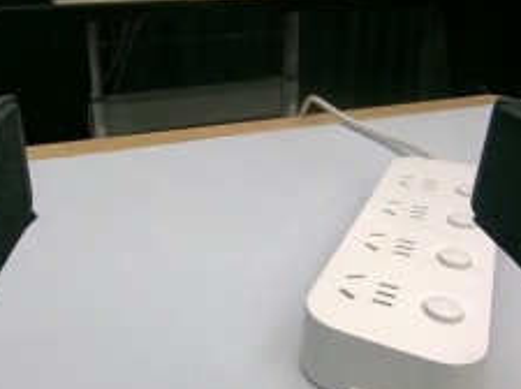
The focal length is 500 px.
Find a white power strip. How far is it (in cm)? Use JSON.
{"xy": [397, 316], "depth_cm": 19.7}
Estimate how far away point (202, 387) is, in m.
0.204
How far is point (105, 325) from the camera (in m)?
0.241
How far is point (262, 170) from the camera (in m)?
0.423
